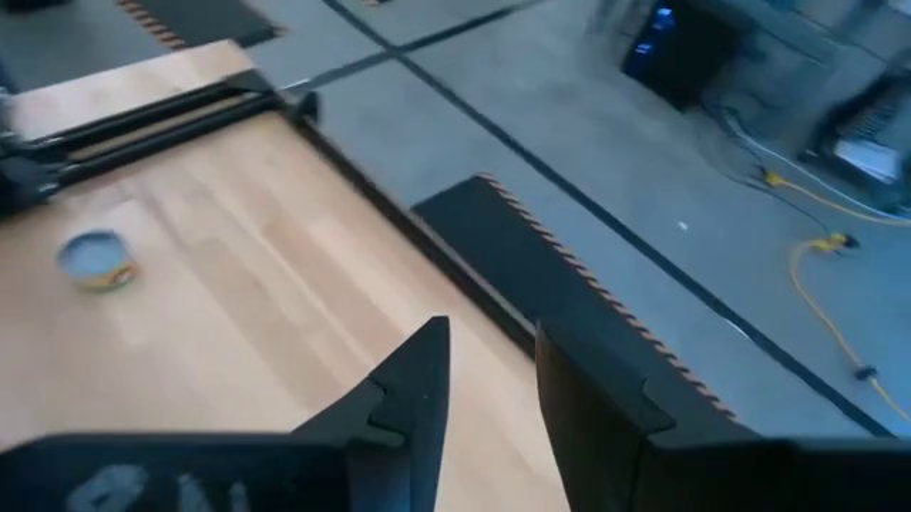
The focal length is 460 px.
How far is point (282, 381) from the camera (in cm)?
50.5
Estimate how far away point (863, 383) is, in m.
1.800
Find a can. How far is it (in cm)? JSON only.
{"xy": [98, 260], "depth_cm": 50.5}
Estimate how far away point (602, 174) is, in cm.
217.1
